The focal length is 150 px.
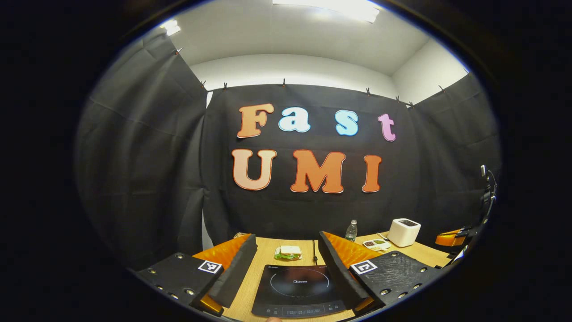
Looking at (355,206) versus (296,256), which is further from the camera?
(355,206)

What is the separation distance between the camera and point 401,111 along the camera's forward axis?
95.7 cm

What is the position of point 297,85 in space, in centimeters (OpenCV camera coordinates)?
(9.6, -76.5, 107.2)

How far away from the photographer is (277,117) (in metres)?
1.02

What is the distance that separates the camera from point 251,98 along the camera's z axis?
3.522 feet

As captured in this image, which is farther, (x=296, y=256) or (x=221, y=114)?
(x=221, y=114)

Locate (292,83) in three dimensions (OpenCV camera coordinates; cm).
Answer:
(5.2, -81.1, 111.4)

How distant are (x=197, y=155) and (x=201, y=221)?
20.92 inches

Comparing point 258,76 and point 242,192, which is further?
point 258,76

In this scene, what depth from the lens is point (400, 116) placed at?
95.3 centimetres

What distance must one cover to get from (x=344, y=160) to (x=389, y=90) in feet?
6.24

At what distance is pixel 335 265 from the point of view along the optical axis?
0.253 feet

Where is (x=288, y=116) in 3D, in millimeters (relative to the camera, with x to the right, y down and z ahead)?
(13, -389, 1019)

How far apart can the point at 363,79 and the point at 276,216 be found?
7.567ft

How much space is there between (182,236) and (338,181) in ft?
3.75

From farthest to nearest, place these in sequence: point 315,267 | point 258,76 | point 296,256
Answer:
point 258,76, point 296,256, point 315,267

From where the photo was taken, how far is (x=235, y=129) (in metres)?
1.03

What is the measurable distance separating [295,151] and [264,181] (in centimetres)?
31.9

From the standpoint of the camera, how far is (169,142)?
0.64 meters

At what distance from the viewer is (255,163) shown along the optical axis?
0.98 meters

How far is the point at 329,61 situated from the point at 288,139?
71.33 inches

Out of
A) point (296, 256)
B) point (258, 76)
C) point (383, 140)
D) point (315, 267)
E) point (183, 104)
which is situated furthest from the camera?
point (258, 76)

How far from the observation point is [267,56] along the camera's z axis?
157.3 cm
